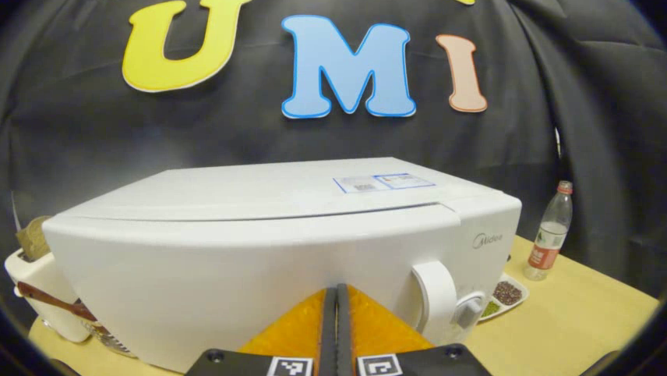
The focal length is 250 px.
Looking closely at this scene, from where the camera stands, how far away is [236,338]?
14.8 centimetres

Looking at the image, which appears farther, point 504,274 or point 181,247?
point 504,274

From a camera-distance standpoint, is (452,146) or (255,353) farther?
(452,146)

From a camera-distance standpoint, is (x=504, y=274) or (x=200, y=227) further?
(x=504, y=274)

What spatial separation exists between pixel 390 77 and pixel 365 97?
0.339 ft

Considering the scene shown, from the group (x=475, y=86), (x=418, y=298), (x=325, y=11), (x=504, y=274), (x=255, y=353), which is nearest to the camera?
(x=255, y=353)

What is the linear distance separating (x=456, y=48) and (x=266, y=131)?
26.81 inches

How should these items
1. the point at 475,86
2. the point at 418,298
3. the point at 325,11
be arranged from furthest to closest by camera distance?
the point at 475,86
the point at 325,11
the point at 418,298

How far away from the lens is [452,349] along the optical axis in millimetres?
65

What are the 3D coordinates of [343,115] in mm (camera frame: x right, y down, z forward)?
(25, -206, 595)

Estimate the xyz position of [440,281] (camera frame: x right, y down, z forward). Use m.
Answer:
(0.069, 0.069, 0.141)

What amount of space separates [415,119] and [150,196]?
0.644 meters

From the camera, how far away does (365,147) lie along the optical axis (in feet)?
2.055

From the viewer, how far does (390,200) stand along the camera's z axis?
189mm

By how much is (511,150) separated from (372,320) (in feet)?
2.944

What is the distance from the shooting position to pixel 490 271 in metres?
0.187

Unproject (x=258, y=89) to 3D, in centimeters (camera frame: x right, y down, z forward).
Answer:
(-17.7, -26.1, 52.3)

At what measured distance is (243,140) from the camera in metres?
0.546

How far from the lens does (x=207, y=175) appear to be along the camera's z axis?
1.006 feet

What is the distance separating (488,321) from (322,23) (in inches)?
32.59

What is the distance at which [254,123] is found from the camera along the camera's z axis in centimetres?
54.3

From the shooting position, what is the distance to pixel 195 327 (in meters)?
0.140
